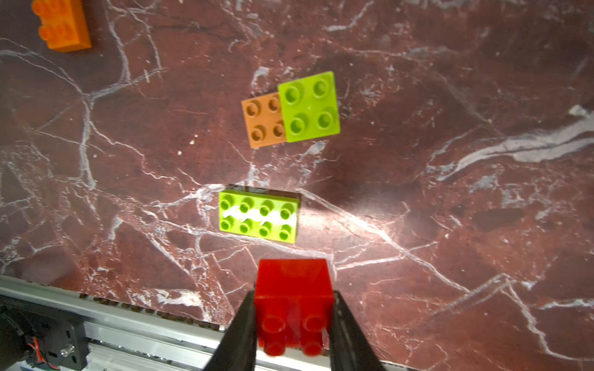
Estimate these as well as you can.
Measured from the fingertips in the gripper frame, the tan brick @ x=262, y=120 lies 0.022 m left, 0.058 m up and 0.086 m forward.
For the TCP to aim directly at the red brick @ x=294, y=283, the required in-plane correction is 0.000 m right and 0.016 m up.
Getting the fingertips onto the lime green square brick @ x=308, y=106 requires moving 0.008 m right, 0.070 m up and 0.063 m forward.
The lime green oblong brick @ x=259, y=215 sits 0.076 m from the gripper's fingertips.
